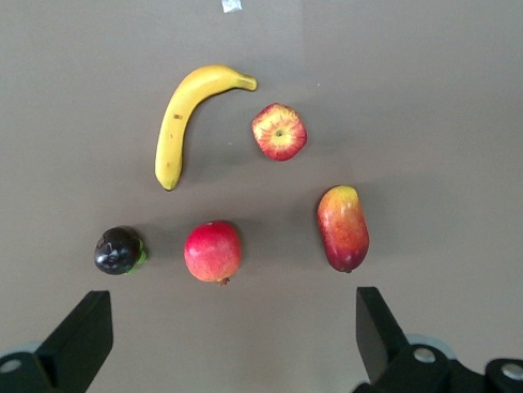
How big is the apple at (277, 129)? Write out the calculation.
Real span ≈ 7.0 cm
Edges: (266, 106), (291, 156)
Span in pixels = sqrt((291 - 266)^2 + (156 - 106)^2) = 56 px
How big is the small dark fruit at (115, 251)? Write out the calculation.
Real span ≈ 6.4 cm
Edges: (94, 258), (142, 244)
Span in pixels = sqrt((142 - 94)^2 + (258 - 244)^2) = 50 px
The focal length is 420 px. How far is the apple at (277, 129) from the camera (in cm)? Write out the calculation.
Depth = focal length * real span / span in pixels = 420 * 7.0 / 56 = 52.5 cm
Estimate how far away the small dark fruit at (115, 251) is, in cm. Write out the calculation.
Depth = focal length * real span / span in pixels = 420 * 6.4 / 50 = 53.8 cm
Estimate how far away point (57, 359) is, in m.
0.11
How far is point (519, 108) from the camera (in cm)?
57.6
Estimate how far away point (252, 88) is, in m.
0.55
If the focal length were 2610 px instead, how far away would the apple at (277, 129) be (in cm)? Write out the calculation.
Depth = focal length * real span / span in pixels = 2610 * 7.0 / 56 = 326.2 cm
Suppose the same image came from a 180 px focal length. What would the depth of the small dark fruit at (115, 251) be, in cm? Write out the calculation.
Depth = focal length * real span / span in pixels = 180 * 6.4 / 50 = 23.0 cm
